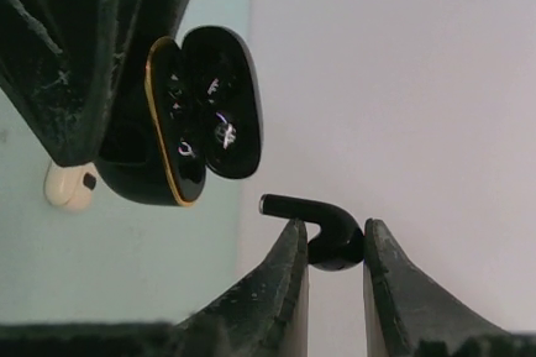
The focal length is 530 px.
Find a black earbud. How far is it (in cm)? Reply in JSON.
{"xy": [335, 247], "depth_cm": 14.0}
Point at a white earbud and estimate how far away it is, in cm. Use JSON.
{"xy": [69, 187], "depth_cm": 42.7}
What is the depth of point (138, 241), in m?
0.56
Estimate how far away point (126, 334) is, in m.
0.03
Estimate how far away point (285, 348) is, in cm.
7.3
